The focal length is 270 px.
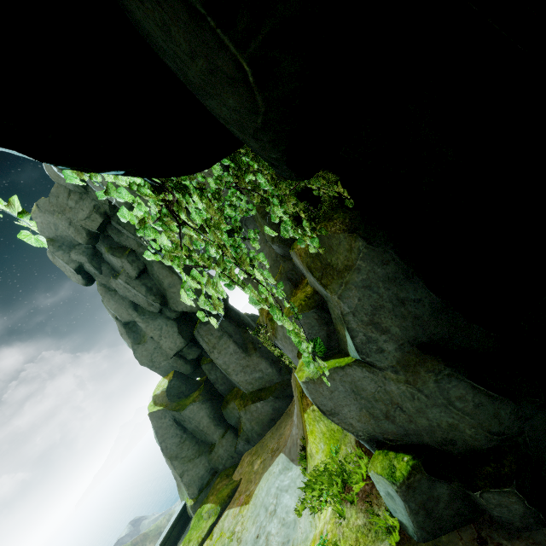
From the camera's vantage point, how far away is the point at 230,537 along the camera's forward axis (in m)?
10.0

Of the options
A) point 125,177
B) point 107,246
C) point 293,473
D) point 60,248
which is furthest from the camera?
point 60,248

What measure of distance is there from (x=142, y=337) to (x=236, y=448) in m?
8.70

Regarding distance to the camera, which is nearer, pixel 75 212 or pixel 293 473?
pixel 293 473

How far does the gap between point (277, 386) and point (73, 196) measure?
46.0ft

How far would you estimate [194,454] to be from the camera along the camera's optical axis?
50.8ft

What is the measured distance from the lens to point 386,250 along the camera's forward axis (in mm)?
4070

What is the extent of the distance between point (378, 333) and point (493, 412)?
1.86 meters

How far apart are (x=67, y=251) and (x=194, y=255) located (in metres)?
18.2

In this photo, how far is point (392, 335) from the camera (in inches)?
171

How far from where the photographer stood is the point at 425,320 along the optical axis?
423 centimetres

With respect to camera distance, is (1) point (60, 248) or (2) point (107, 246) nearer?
(2) point (107, 246)

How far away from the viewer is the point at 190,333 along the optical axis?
16906 millimetres

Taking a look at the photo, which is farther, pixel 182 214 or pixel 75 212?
pixel 75 212

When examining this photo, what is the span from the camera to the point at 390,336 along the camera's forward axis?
437 centimetres

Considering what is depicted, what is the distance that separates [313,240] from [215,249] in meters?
1.82

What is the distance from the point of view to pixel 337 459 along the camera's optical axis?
651 centimetres

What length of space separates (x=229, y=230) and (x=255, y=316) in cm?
1717

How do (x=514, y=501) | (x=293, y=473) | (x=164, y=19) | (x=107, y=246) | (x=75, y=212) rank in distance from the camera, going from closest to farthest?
(x=164, y=19)
(x=514, y=501)
(x=293, y=473)
(x=75, y=212)
(x=107, y=246)

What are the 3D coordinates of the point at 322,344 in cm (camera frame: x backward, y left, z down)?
(-316, -57, 83)

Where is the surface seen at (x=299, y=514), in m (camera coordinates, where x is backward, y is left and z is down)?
(-7.57, -0.72, 6.68)

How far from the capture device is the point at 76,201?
1330 centimetres

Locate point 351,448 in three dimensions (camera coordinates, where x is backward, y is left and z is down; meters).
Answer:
(-6.10, -1.74, 3.92)
